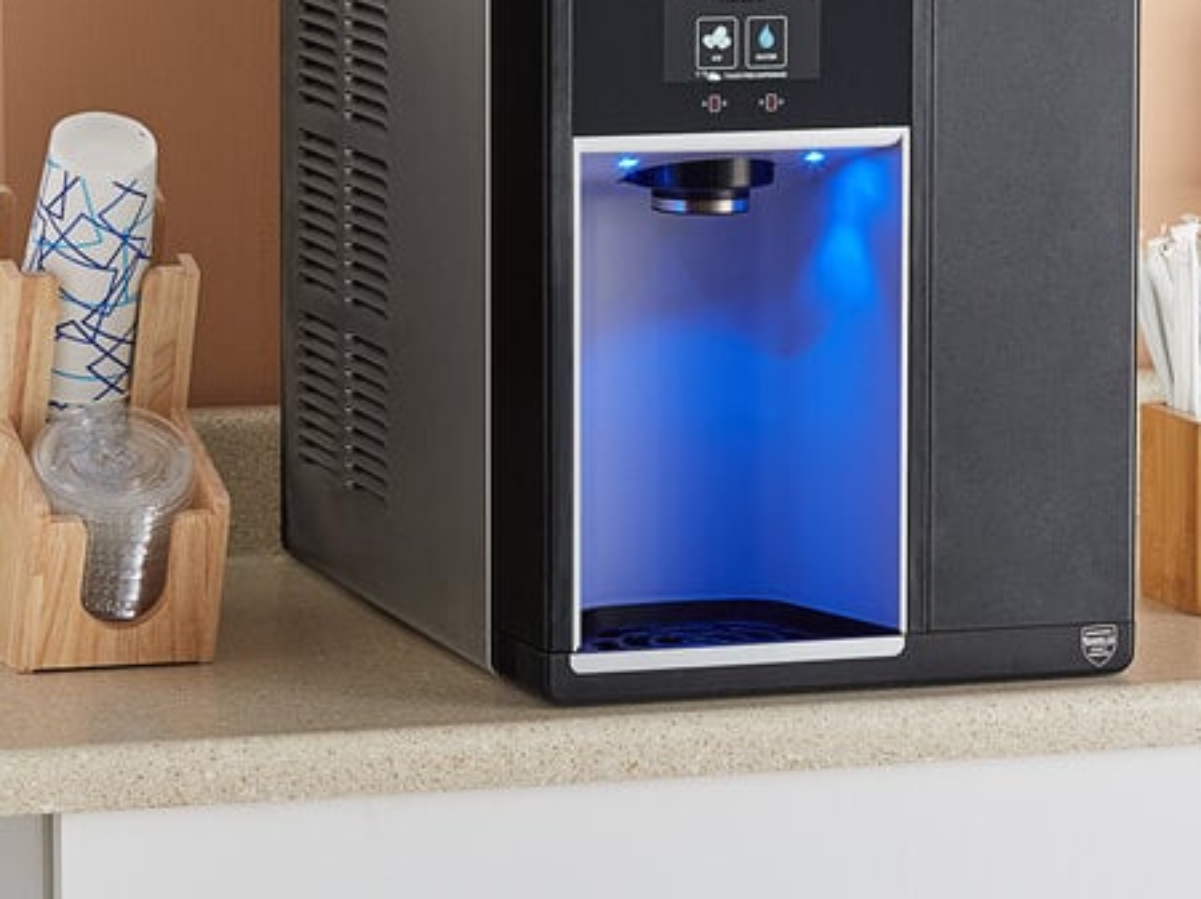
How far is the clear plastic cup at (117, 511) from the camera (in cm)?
310.1
